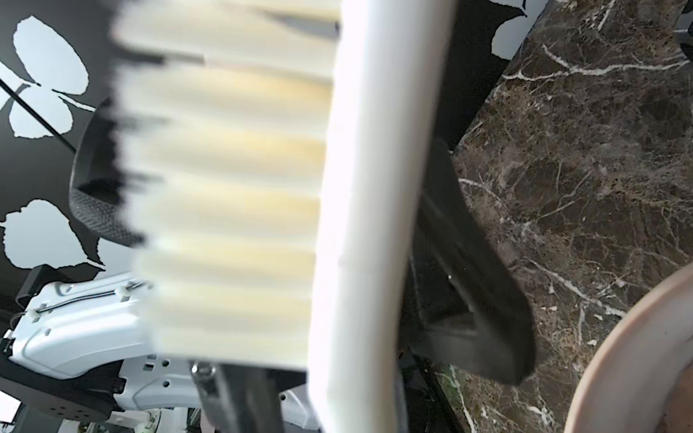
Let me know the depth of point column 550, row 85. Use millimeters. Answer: 556
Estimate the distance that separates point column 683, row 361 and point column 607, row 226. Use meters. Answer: 0.231
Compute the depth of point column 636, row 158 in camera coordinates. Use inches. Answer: 16.2
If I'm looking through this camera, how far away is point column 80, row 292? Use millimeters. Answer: 340
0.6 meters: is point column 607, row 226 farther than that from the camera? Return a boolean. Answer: False
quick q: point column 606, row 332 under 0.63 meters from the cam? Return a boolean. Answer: True
